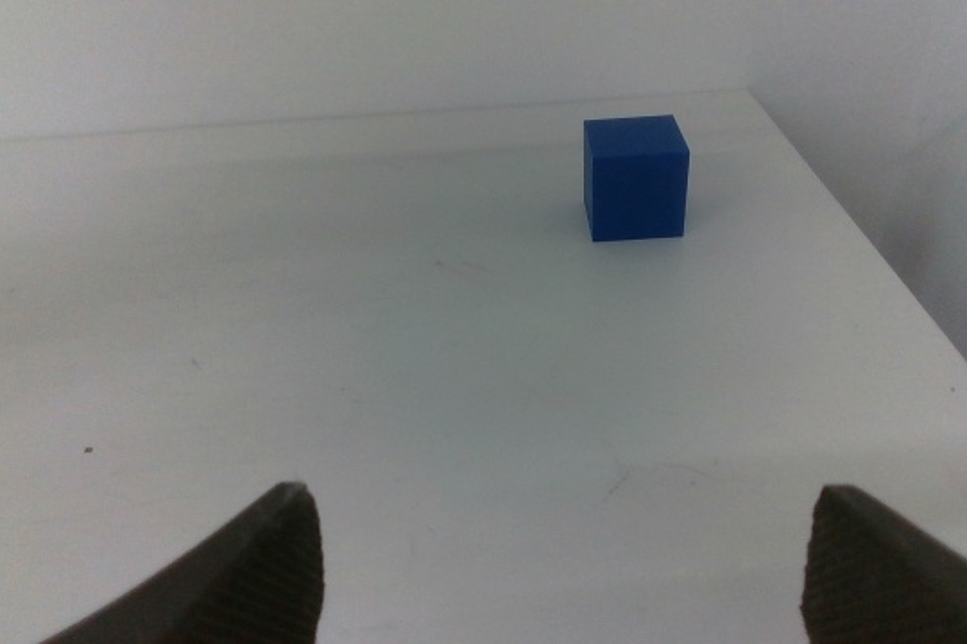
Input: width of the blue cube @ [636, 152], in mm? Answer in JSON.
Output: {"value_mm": 54}
